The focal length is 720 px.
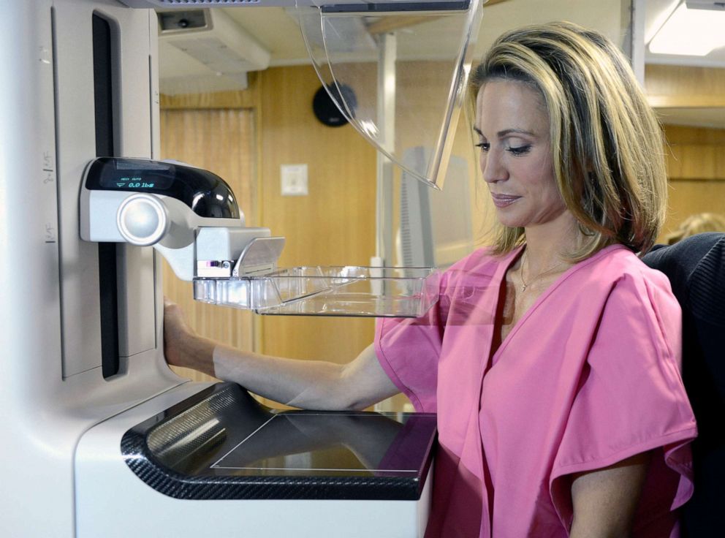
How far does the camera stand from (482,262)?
43.8 inches

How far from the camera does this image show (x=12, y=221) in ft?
2.44

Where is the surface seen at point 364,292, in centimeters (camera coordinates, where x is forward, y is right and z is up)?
(83, 0, -3)

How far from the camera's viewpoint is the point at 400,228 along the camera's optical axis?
2.43 meters

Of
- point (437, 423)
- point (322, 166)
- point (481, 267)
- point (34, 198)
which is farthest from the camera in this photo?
point (322, 166)

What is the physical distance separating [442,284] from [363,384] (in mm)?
219

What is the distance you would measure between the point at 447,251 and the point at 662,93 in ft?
2.63

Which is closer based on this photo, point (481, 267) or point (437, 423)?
point (437, 423)

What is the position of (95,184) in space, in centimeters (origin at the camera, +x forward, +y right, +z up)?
(83, -31, 10)

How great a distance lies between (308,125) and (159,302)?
9.04ft

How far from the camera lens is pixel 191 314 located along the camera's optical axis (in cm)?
362

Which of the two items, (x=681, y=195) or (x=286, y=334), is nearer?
(x=681, y=195)

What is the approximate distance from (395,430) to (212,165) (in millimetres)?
2994

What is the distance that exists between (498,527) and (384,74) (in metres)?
0.57

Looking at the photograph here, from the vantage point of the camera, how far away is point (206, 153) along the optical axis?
12.0 feet

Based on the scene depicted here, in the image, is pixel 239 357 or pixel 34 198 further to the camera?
pixel 239 357

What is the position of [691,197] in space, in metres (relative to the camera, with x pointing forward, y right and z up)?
(2.64, 1.20, 0.26)

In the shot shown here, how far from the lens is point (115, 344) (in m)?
0.93

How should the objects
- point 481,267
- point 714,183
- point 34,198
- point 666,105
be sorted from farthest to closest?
point 714,183
point 666,105
point 481,267
point 34,198

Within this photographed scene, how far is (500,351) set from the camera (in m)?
0.92

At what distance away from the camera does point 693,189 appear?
2.63 m

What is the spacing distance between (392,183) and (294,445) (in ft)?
5.88

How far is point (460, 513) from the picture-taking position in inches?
36.1
